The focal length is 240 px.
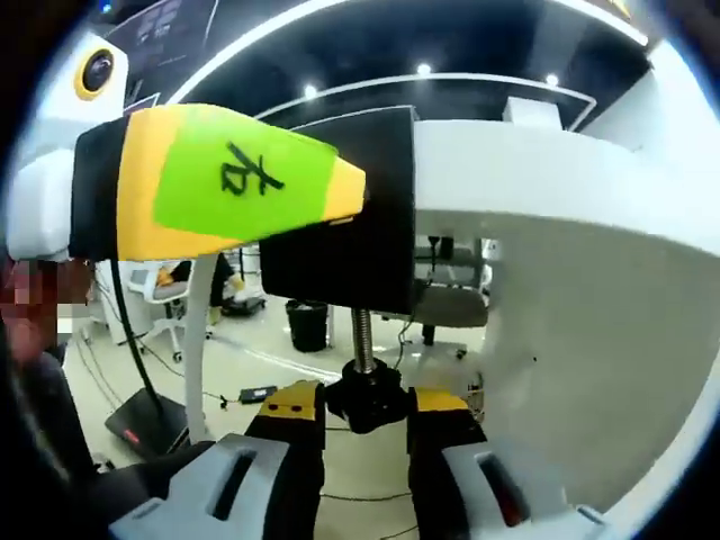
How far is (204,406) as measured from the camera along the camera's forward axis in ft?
2.404

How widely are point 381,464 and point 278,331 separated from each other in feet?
4.267

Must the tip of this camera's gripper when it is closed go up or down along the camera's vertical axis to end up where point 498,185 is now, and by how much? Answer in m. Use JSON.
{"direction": "up", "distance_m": 0.076}

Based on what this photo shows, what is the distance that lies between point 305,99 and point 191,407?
385.1cm

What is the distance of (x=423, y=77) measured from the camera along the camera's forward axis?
224.0cm

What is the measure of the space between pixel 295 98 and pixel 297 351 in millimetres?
3541

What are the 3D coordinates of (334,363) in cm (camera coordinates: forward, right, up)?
(125.3, -20.2, -52.4)

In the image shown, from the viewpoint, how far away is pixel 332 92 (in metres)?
2.678

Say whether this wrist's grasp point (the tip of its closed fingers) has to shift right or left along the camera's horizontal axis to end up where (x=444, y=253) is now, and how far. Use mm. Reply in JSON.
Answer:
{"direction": "right", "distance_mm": 199}

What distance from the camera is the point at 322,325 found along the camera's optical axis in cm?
142.8

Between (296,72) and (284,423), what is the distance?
355.2 cm

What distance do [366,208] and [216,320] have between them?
2.118m

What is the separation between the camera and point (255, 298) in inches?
78.94

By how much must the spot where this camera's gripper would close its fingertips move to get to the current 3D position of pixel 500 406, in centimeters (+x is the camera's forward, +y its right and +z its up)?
(49.9, 43.1, -41.1)

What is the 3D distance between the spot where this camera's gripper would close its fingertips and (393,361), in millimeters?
1228

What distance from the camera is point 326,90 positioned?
8.703ft

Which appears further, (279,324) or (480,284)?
(279,324)

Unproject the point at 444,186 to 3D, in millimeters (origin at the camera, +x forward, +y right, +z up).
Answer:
(53, 18, 21)

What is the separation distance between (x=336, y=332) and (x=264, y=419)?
166.6 centimetres

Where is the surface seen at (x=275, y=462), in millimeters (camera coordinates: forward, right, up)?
(45, -26, -53)

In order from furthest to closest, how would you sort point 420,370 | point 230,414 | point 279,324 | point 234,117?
1. point 279,324
2. point 420,370
3. point 230,414
4. point 234,117

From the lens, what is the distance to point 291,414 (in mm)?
72

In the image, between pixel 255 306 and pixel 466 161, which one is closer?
pixel 466 161

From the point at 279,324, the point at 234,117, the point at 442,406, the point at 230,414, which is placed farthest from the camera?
the point at 279,324

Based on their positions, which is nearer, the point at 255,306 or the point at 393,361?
the point at 393,361

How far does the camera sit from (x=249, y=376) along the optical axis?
41.07 inches

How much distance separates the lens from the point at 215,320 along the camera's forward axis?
166.3cm
